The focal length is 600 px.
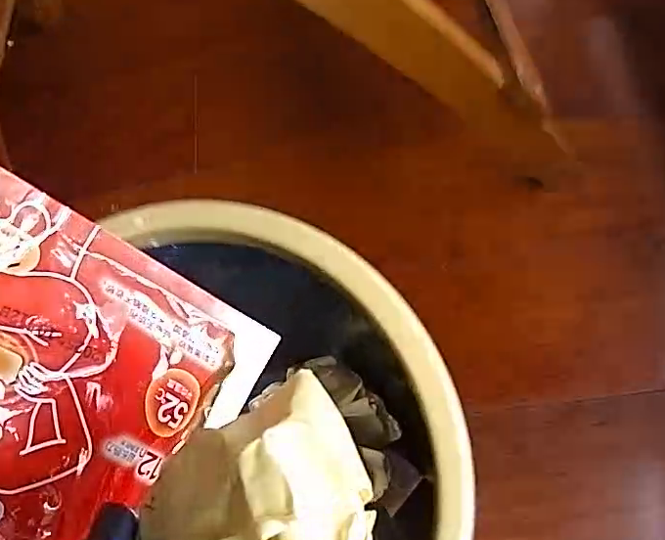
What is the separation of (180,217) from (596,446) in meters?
0.349

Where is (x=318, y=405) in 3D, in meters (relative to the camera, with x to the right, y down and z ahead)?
(-0.003, 0.028, 0.122)

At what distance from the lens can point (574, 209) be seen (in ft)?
1.528

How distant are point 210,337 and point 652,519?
38.3 cm

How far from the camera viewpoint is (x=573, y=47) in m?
0.510

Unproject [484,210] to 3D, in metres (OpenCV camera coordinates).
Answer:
(0.124, -0.050, 0.478)

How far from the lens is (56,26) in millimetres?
644

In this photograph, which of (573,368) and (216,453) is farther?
(573,368)

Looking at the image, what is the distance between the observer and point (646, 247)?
1.460 ft

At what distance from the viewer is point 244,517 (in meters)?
0.097

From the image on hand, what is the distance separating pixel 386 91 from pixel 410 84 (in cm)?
2.2

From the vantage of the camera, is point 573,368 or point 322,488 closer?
point 322,488

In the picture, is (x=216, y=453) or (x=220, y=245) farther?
(x=220, y=245)

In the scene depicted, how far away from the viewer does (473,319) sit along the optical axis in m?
0.454

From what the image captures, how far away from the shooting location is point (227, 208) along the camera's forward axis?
24.4 cm

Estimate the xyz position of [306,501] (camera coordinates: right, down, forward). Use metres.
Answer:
(-0.004, 0.040, 0.100)

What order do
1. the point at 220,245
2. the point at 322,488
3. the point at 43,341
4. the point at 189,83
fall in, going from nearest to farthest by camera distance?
the point at 322,488 → the point at 43,341 → the point at 220,245 → the point at 189,83

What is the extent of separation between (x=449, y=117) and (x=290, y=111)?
0.469 feet

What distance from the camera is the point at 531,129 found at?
0.388 meters

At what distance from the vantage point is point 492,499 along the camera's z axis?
0.413 m

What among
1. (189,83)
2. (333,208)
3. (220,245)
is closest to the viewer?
(220,245)

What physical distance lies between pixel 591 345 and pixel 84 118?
53.0 centimetres

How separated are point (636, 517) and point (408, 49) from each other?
0.364m
